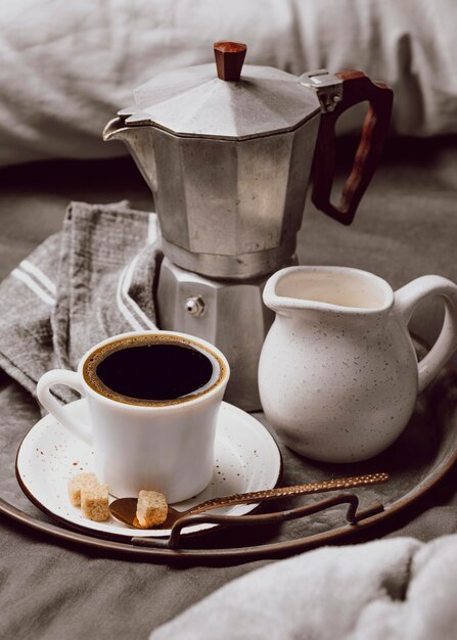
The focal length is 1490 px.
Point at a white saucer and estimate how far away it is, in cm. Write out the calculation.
Pixel: (76, 457)
Edge pixels: (16, 473), (280, 461)
Span in pixels = √((280 − 16)² + (473 − 461)²) = 264 px
Actual span ≈ 15.0 cm
Depth = focal length × actual span ÷ span in pixels = 1490 × 15.0 ÷ 264 = 84.7 cm
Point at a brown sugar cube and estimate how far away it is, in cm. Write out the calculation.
Pixel: (95, 502)
Edge pixels: (92, 485), (97, 521)
Span in pixels = √((97 − 92)² + (521 − 485)²) = 36 px
Actual span ≈ 2.0 cm
Depth = focal length × actual span ÷ span in pixels = 1490 × 2.0 ÷ 36 = 82.8 cm
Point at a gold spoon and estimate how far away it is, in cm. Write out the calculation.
Pixel: (255, 496)
Edge pixels: (113, 516), (387, 477)
Span in pixels = √((387 − 113)² + (516 − 477)²) = 277 px
Actual span ≈ 14.8 cm
Depth = focal length × actual span ÷ span in pixels = 1490 × 14.8 ÷ 277 = 79.6 cm
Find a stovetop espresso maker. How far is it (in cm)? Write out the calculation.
Pixel: (241, 186)
Edge pixels: (226, 398), (269, 66)
Span in pixels = √((269 − 226)² + (398 − 66)²) = 335 px
Actual span ≈ 19.8 cm
Depth = focal length × actual span ÷ span in pixels = 1490 × 19.8 ÷ 335 = 88.1 cm
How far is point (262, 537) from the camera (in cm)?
79.9
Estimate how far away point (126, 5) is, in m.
1.141
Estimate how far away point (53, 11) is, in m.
1.136
